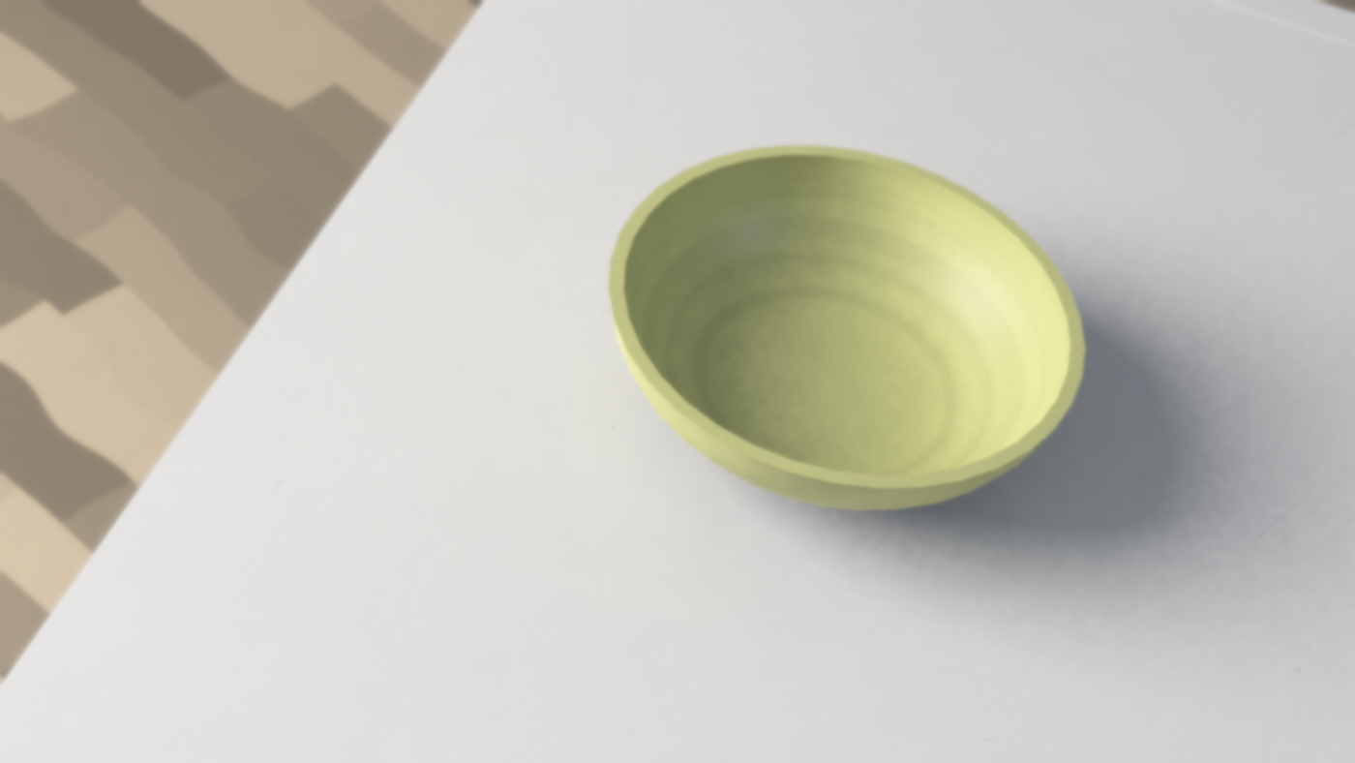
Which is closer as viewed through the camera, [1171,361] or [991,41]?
[1171,361]

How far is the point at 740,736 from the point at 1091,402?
119 millimetres

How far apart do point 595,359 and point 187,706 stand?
115 mm

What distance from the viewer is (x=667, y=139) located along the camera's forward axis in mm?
508

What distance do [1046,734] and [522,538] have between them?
10.4 centimetres

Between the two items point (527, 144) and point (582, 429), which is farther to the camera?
point (527, 144)

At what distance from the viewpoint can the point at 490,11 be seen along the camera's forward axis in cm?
53.1

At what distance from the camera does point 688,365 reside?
1.481 feet

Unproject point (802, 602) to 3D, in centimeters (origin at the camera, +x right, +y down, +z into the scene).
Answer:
(2.4, 4.2, 42.1)

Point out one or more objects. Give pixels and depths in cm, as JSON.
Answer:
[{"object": "bowl", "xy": [843, 325], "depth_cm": 46.8}]

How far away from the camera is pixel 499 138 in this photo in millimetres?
500

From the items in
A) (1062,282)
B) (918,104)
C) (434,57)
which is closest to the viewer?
(1062,282)

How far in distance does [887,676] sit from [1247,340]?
0.13 meters

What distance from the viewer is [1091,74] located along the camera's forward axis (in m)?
0.55

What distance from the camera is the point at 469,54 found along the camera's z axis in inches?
20.41

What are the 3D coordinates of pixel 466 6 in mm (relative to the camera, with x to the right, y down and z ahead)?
(-128, -228, 1357)

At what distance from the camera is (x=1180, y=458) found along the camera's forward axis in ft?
1.51

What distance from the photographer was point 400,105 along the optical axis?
1.28 meters
